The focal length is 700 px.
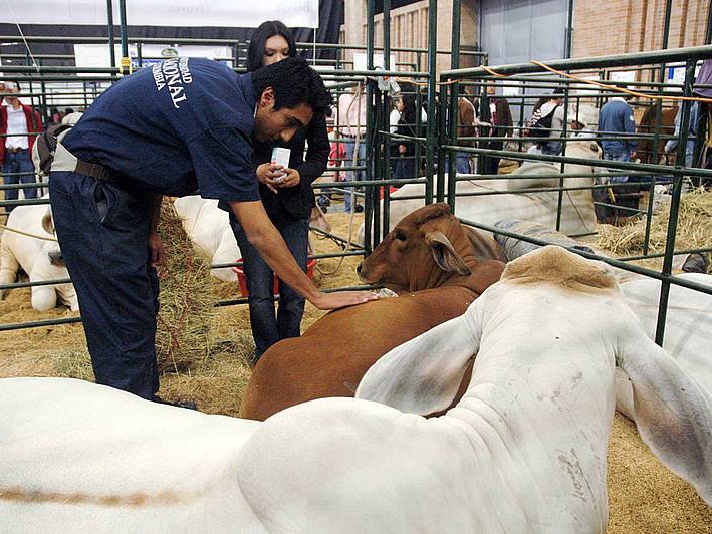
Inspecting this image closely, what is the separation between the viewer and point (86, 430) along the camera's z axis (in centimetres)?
143

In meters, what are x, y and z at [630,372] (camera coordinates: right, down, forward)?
(0.62, 0.24, 1.58)

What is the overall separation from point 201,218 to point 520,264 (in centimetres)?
531

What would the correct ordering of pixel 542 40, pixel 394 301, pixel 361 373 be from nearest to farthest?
pixel 361 373, pixel 394 301, pixel 542 40

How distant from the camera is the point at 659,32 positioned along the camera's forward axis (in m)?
13.8

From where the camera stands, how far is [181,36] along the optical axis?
62.1ft

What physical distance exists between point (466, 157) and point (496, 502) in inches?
363

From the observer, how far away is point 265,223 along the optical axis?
9.08 feet

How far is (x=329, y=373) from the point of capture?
8.28 ft

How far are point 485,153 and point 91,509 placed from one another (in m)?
3.15

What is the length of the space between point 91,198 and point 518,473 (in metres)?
2.03

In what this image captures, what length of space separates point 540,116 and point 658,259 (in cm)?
394

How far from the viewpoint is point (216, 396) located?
3890mm

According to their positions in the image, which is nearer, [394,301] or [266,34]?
[394,301]

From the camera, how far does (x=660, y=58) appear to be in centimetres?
276

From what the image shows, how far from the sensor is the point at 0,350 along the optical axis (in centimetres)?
465

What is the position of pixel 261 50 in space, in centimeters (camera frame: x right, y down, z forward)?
(-51, -116, 373)

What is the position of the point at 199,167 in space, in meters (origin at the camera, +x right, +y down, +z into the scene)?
(-0.58, -0.37, 2.59)

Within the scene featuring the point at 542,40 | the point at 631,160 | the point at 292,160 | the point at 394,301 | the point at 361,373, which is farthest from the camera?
the point at 542,40

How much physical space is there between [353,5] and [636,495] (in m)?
20.4

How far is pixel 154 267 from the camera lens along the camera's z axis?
11.0 ft

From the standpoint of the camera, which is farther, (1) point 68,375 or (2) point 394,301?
(1) point 68,375

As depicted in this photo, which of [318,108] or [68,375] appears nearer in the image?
[318,108]
